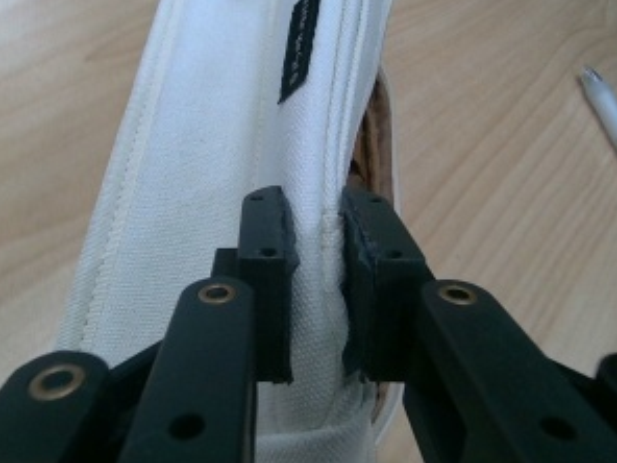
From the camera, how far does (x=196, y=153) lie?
189 mm

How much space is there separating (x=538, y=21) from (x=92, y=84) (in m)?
0.279

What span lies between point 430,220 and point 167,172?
0.118 meters

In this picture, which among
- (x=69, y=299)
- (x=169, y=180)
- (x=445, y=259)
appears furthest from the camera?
(x=445, y=259)

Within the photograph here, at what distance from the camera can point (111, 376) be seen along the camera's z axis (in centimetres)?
6.1

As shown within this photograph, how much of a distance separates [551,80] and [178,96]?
0.221 metres

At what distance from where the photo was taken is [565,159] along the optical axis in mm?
251

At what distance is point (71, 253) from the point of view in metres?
0.163

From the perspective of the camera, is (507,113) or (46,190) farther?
(507,113)

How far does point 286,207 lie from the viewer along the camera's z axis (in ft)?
0.367

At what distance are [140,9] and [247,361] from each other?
223 millimetres

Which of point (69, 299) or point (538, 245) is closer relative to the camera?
point (69, 299)

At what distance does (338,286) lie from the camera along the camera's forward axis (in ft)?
0.336

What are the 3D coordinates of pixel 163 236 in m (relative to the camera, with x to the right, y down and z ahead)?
(-0.056, 0.002, 0.171)

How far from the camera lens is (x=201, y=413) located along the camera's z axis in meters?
0.052

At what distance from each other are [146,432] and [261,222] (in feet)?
0.176

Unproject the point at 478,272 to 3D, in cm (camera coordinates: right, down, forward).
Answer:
(7.4, 1.8, 20.3)

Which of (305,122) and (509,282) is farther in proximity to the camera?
(509,282)

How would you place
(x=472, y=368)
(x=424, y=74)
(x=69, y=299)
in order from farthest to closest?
1. (x=424, y=74)
2. (x=69, y=299)
3. (x=472, y=368)

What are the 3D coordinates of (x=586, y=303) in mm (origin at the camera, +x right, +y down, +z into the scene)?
(125, 33, 210)

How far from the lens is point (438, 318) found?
71 mm

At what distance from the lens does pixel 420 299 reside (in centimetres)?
7.8
